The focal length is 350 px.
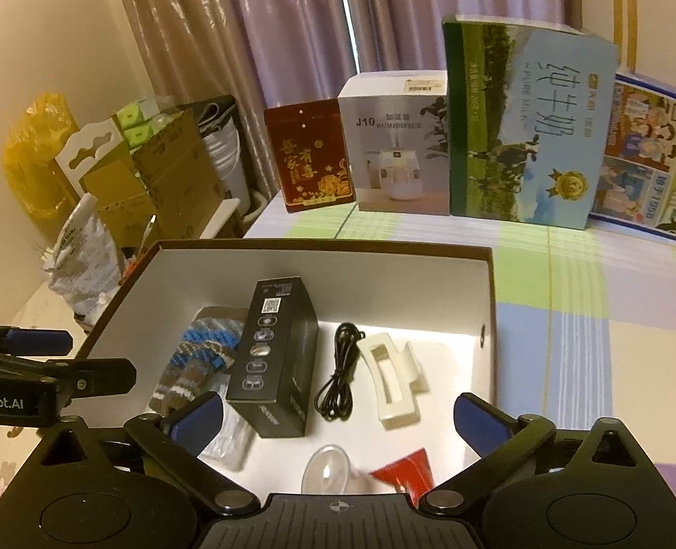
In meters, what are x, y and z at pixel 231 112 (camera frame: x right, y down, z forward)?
(-0.435, -0.677, 1.335)

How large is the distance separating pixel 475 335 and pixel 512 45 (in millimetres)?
316

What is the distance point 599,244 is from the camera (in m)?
0.403

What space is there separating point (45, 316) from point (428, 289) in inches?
53.75

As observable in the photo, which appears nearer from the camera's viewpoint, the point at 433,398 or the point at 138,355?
the point at 433,398

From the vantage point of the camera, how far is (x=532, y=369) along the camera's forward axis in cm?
30.6

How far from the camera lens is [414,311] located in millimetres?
340

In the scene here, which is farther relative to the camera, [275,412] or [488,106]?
[488,106]

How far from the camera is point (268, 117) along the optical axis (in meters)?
0.454

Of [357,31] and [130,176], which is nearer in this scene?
[130,176]

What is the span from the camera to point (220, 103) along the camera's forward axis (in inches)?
50.59

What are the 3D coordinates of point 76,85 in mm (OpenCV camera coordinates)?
(-1162, -890, 1130)

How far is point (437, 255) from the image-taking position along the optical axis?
28.4 centimetres

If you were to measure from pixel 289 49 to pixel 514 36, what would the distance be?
3.983 feet

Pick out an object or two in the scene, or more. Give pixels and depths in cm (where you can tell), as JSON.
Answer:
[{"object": "QR code", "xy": [271, 305], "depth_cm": 31.4}, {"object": "pastel checked tablecloth", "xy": [603, 323], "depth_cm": 31.9}, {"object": "coiled black cable", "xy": [339, 375]}]

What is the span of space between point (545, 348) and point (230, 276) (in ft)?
1.116

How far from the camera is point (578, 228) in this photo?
16.77 inches

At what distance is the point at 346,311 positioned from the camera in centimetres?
36.7
